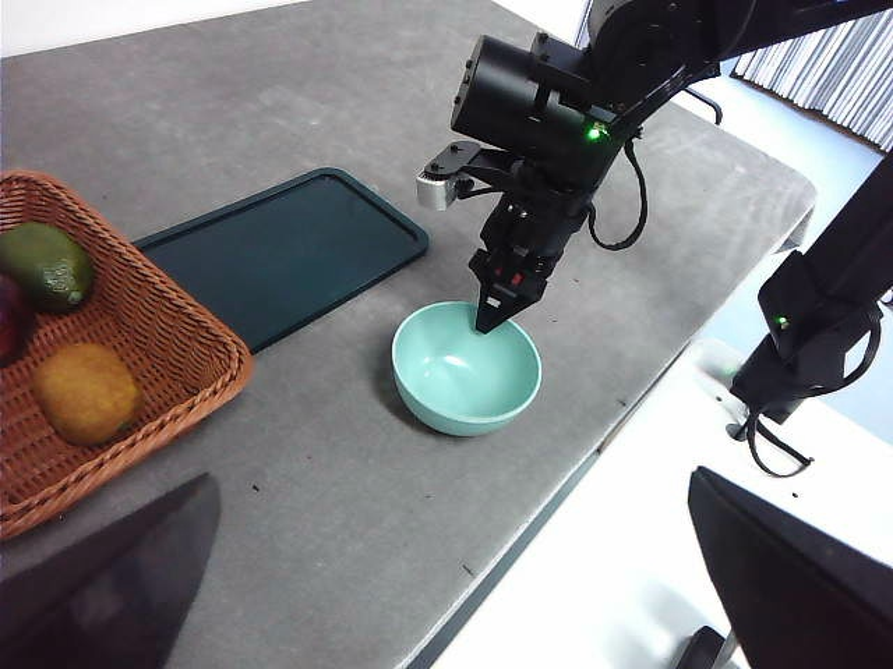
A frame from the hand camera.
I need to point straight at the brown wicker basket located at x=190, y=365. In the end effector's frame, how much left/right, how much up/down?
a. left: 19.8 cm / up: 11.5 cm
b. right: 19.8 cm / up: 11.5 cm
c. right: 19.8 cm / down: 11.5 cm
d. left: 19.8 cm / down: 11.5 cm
d. left: 19.8 cm / down: 11.5 cm

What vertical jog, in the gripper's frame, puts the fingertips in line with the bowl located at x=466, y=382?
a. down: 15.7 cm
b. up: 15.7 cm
a. down: 15.7 cm

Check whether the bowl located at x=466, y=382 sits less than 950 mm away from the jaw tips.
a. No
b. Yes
b. Yes

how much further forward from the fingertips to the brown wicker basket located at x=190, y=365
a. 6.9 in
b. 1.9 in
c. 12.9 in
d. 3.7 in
c. 12.9 in

